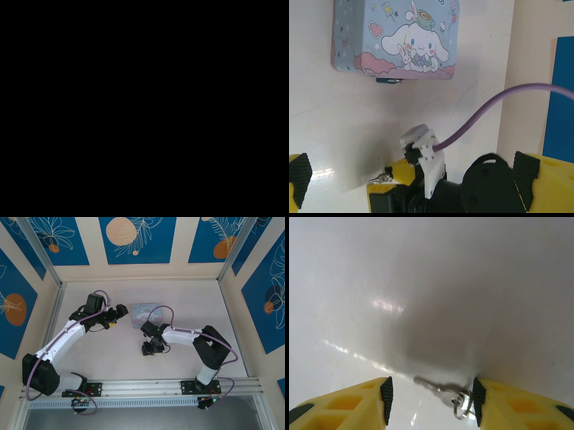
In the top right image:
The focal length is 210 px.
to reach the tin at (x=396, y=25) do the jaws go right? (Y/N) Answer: N
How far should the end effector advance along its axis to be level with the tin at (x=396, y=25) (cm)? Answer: 17.4
